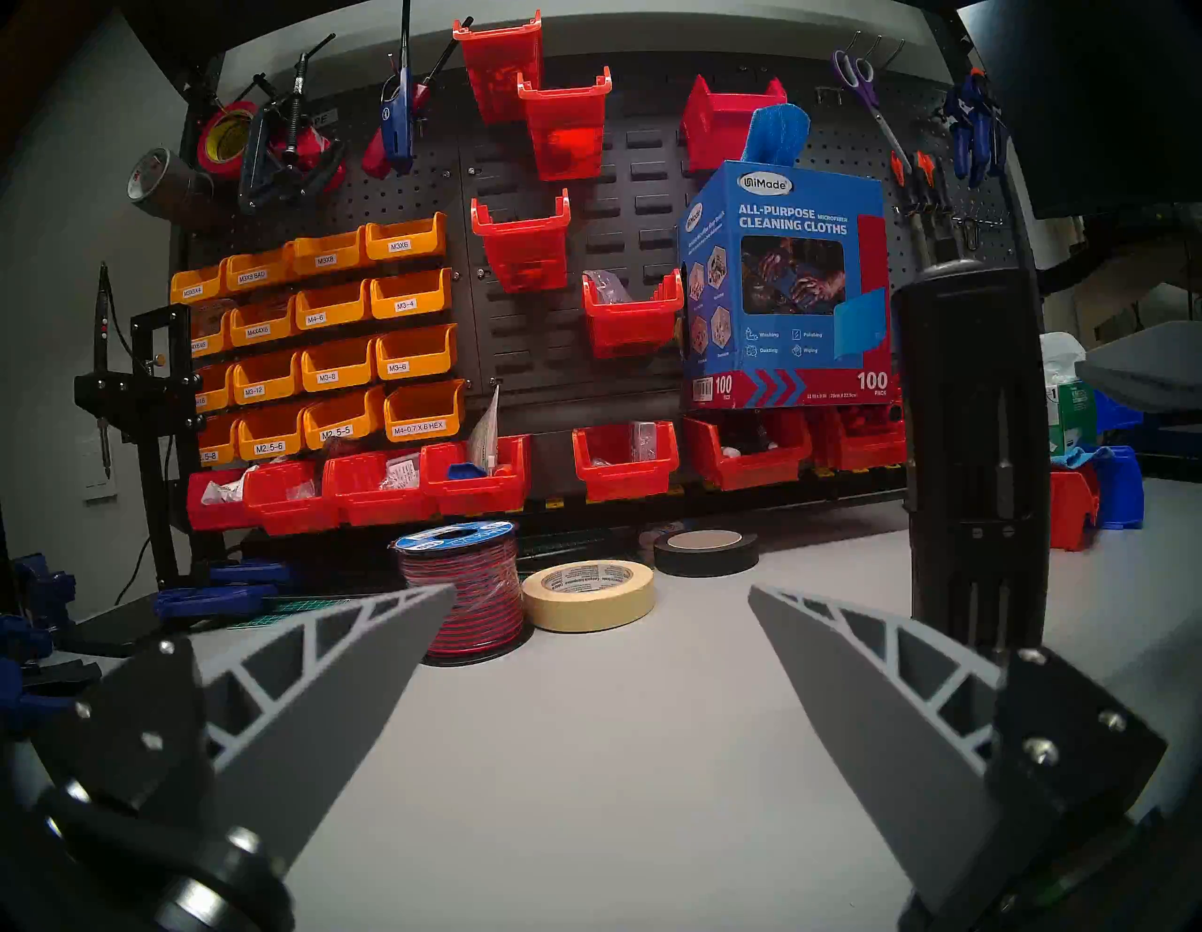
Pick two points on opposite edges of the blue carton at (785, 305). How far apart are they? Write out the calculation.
True size: about 23.4 cm
Endpoints: (779, 166), (791, 406)
Size in pixels = sqrt((791 - 779)^2 + (406 - 166)^2) = 240 px
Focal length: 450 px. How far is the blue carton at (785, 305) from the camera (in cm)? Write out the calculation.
Distance from the camera = focal length * true size / size in pixels = 450 * 23.4 / 240 = 43.9 cm
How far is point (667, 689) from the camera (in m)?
0.26
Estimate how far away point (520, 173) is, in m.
0.60
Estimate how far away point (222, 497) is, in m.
0.46
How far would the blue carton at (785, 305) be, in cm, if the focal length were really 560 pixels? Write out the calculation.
Distance from the camera = focal length * true size / size in pixels = 560 * 23.4 / 240 = 54.6 cm
